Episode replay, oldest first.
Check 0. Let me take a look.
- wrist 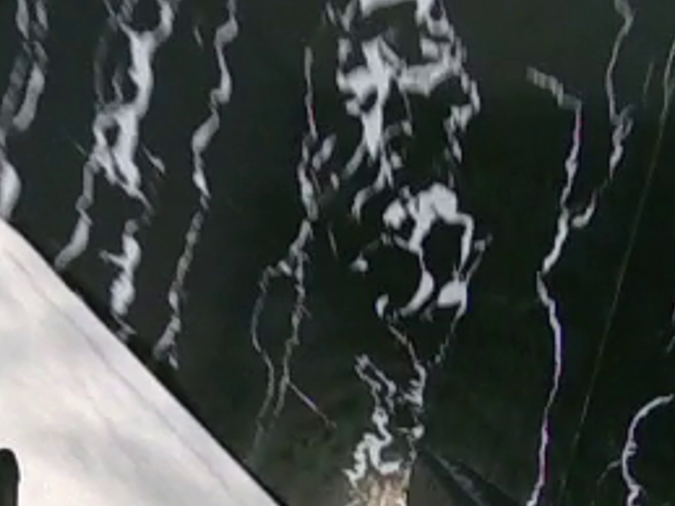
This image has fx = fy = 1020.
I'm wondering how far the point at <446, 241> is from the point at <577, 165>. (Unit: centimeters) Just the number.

5

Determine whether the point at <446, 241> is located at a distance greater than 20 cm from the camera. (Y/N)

Y

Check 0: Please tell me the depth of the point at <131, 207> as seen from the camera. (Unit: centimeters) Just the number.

39

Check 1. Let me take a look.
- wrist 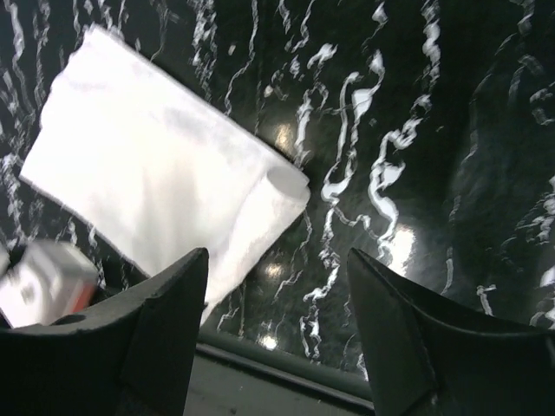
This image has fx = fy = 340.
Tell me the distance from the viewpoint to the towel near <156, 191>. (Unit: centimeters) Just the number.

34

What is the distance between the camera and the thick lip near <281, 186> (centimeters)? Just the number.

27

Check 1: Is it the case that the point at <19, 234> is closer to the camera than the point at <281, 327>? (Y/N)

N

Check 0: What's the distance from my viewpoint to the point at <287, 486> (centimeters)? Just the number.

34

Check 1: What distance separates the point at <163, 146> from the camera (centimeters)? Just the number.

32

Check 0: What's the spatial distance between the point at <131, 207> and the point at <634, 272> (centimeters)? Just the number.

18

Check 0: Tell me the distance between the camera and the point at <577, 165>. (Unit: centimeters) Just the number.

33

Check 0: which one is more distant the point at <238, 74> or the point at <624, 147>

point at <238, 74>

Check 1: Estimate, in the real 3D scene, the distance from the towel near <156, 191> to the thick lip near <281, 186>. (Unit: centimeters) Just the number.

14

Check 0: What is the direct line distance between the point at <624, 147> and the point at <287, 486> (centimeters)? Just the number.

15

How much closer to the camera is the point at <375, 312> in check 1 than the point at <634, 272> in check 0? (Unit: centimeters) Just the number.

21

